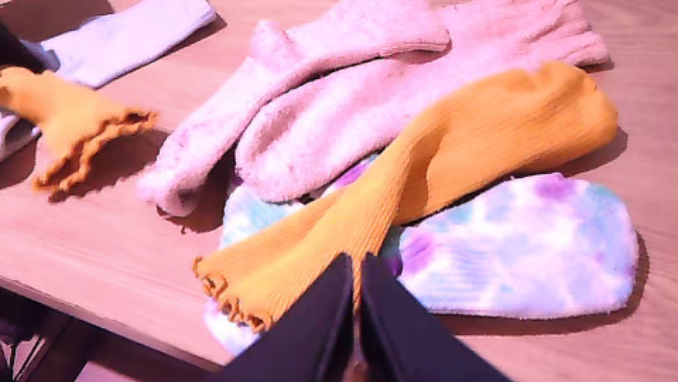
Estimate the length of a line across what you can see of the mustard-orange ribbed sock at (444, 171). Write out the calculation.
True size ≈ 21.6 cm
Edge pixels: (225, 309), (591, 79)
Size in the image = sqrt((591 - 225)^2 + (309 - 79)^2) = 432 px
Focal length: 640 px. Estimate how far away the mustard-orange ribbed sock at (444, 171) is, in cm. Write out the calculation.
Depth = focal length * true size / size in the image = 640 * 21.6 / 432 = 32.0 cm
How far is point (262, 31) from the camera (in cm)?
41.4
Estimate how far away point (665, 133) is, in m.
0.341
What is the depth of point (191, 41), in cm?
46.1
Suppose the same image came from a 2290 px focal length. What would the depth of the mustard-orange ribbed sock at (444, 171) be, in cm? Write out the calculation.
Depth = focal length * true size / size in the image = 2290 * 21.6 / 432 = 114.5 cm
